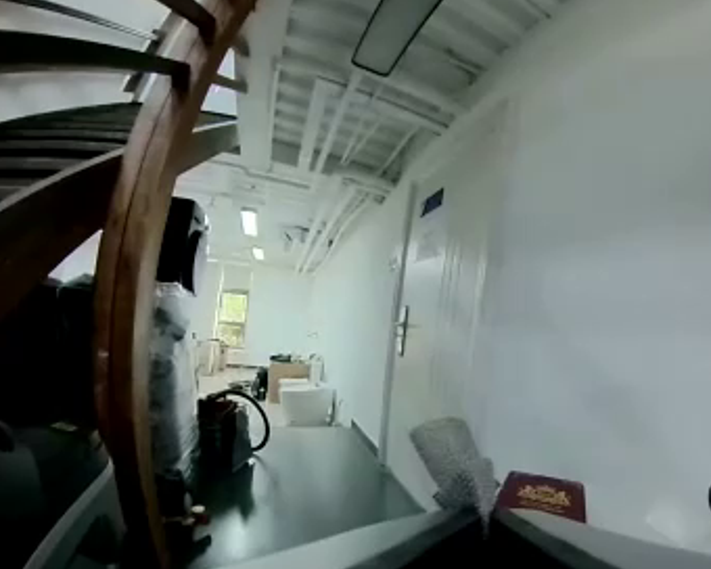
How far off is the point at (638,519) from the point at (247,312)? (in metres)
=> 5.289 metres
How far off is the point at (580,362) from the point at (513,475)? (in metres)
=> 0.420 metres
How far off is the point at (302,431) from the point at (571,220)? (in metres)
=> 3.097 metres
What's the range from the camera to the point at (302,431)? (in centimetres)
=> 311.2 centimetres
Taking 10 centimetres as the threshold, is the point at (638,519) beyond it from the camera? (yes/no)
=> Yes
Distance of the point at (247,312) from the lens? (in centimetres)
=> 513.7 centimetres
